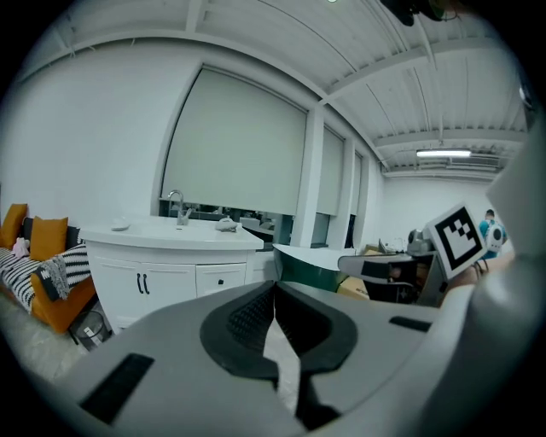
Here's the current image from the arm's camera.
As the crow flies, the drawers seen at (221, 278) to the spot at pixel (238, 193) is 0.911 m.
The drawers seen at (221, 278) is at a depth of 0.690 m.
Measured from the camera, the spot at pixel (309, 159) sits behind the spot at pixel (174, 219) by 0.727 m.
